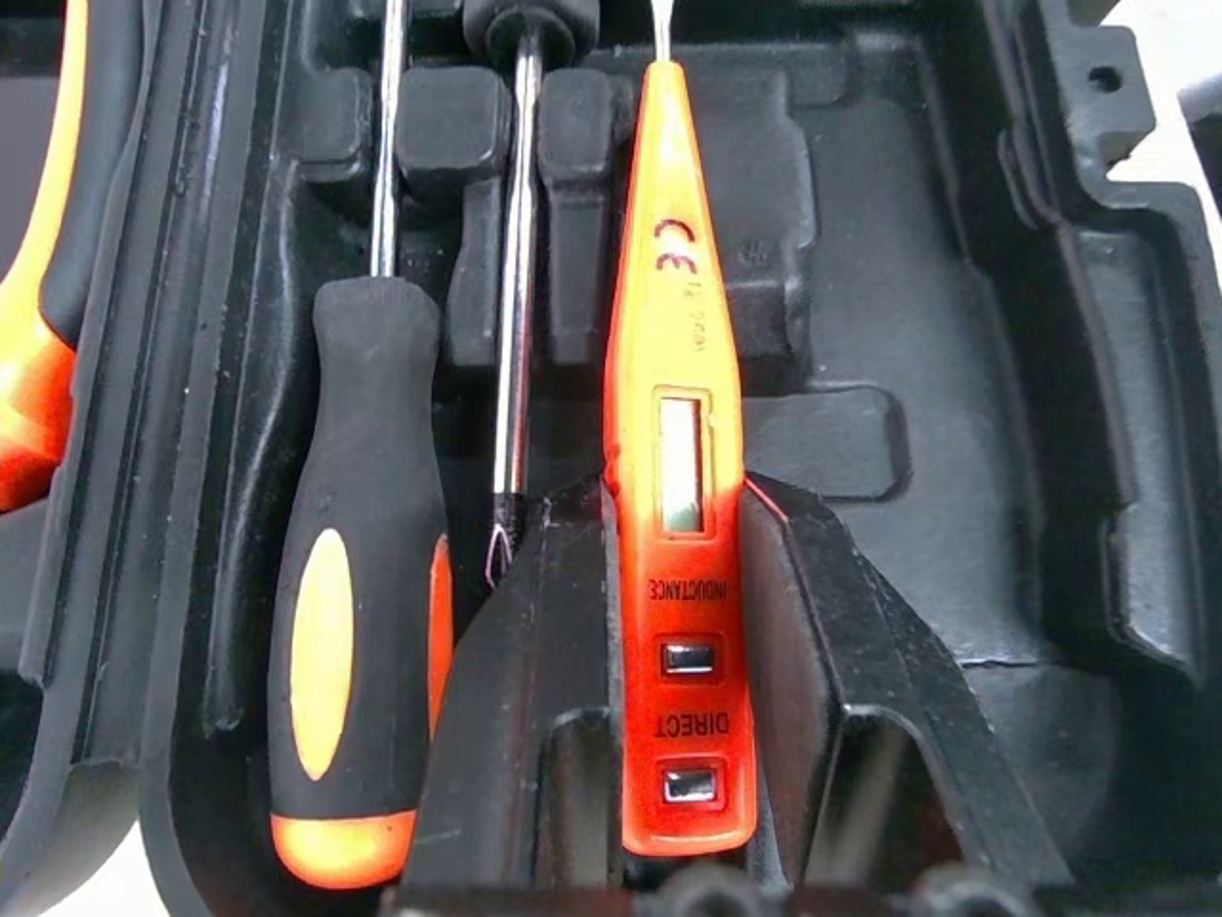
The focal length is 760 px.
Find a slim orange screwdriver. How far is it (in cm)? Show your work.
Position in the image: (671, 459)
Opposite edges: (606, 430), (741, 425)
Apparent size = √((741 - 606)² + (430 - 425)²) = 135 px
Physical size ≈ 1.7 cm
Depth = focal length · physical size / apparent size = 760 · 1.7 / 135 = 9.6 cm
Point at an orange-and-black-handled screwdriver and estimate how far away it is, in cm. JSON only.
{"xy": [361, 631], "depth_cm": 9.5}
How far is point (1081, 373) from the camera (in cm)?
11.1
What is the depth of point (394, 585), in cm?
9.9
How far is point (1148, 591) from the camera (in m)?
0.099
